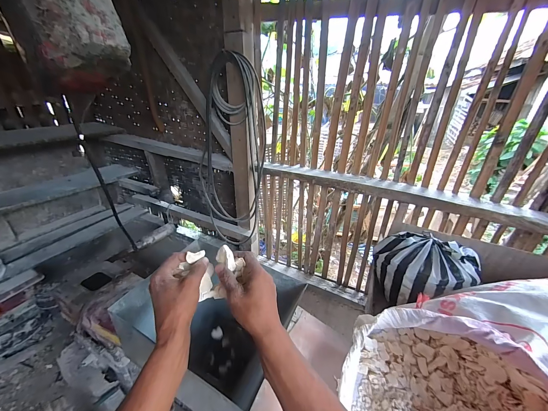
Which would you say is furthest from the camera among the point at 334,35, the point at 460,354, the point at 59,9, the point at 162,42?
the point at 162,42

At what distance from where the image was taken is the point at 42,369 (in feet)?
4.237

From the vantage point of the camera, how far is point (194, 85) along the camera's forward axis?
42.48 inches

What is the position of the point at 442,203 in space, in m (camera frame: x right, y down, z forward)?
(0.588, -0.006, 0.814)

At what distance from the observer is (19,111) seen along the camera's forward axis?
4.270 feet

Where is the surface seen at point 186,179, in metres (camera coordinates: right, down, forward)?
(-0.534, -0.159, 1.423)

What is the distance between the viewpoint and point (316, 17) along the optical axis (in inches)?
31.07

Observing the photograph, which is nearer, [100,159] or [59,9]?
[59,9]

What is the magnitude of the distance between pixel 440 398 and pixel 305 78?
1.019 metres

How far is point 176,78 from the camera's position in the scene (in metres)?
1.092

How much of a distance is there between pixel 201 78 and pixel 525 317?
1295 mm

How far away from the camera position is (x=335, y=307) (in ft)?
4.100

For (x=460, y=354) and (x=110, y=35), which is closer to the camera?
(x=110, y=35)

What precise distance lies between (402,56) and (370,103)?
0.518 feet

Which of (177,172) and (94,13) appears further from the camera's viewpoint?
(177,172)

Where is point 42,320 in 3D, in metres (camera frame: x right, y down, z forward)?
(-1.393, 0.690, 1.402)

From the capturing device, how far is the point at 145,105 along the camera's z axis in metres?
1.272

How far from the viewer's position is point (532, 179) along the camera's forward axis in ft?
2.415

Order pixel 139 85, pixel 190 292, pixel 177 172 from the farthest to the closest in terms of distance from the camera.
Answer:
pixel 177 172 → pixel 139 85 → pixel 190 292

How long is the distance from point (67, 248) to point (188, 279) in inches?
61.93

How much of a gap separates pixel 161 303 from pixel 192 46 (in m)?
1.090

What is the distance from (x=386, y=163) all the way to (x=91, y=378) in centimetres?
169.4

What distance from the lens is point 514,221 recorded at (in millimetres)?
723
